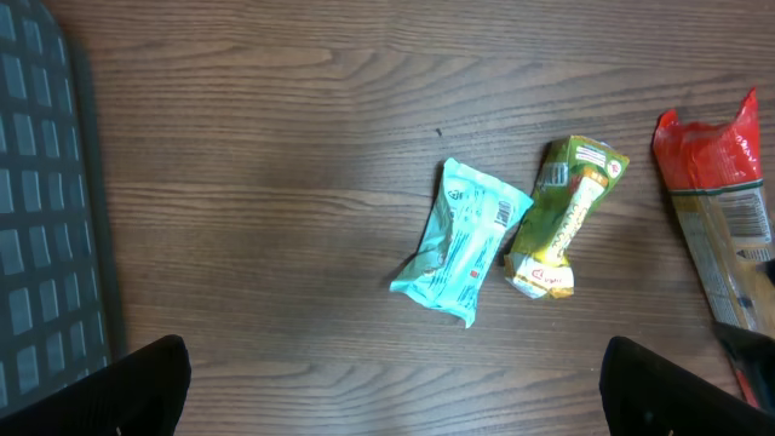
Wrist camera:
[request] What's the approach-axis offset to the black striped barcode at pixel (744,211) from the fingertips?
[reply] 21.2 cm
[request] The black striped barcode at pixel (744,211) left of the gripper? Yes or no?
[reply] no
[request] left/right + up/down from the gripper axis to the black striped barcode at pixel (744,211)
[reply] 28.4 cm right and 5.9 cm down
